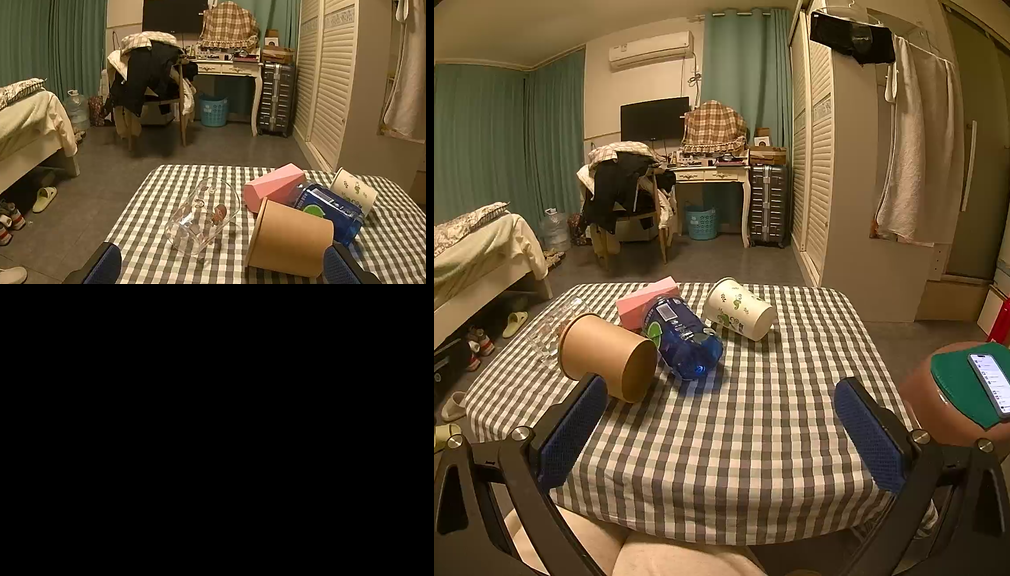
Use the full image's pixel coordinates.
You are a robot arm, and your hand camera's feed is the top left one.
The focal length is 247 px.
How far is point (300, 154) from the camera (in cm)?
201.9
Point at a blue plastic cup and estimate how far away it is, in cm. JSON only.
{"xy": [331, 211], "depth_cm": 30.4}
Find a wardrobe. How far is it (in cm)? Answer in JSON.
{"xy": [331, 61], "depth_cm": 145.1}
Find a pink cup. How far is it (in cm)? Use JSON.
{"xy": [273, 187], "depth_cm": 38.1}
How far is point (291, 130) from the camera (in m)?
2.474
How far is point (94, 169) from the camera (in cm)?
161.6
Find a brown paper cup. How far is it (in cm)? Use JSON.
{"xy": [289, 241], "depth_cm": 24.7}
